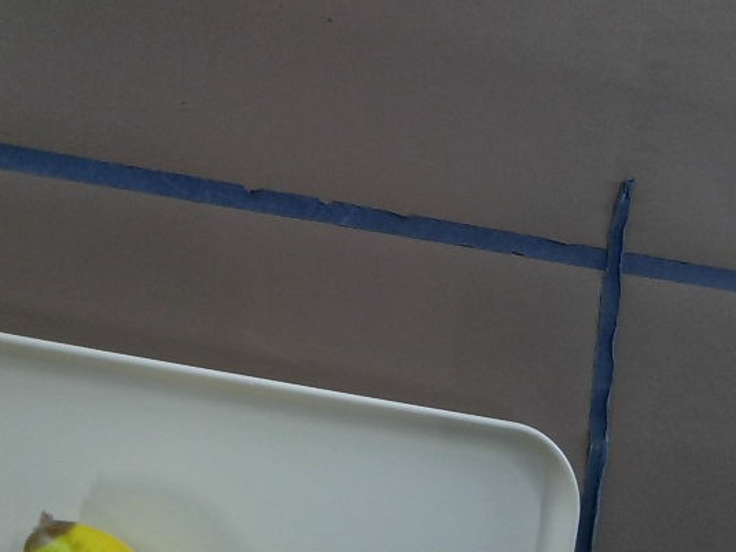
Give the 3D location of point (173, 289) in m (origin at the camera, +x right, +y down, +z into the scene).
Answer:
(-0.077, 0.005, 0.252)

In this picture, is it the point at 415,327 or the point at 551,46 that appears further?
the point at 551,46

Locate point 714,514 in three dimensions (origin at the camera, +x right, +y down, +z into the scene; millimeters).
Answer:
(159, 110, 291)

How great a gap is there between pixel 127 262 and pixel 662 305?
9.25 inches

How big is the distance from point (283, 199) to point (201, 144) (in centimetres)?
3.9

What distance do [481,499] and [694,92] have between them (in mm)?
215

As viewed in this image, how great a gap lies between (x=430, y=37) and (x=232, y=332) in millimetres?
154

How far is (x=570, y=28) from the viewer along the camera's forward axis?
298 mm

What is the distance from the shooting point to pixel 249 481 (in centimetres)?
24.9

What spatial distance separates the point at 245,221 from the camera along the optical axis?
260 millimetres

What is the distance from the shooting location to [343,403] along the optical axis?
0.25 meters

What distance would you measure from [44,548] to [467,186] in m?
0.21

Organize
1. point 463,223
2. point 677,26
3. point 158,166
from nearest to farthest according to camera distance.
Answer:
point 158,166, point 463,223, point 677,26

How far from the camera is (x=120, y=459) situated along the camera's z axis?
0.786 feet

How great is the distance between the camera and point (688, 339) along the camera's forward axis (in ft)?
0.97

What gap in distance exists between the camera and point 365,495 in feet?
0.84

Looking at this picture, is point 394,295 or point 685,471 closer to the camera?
point 394,295

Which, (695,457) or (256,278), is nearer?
(256,278)

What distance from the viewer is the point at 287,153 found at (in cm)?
26.6

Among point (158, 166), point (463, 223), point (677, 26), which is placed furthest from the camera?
point (677, 26)

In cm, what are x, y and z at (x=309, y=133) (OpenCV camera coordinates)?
(-2.4, -5.9, 26.9)

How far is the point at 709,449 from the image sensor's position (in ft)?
0.96

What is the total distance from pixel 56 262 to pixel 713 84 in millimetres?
306
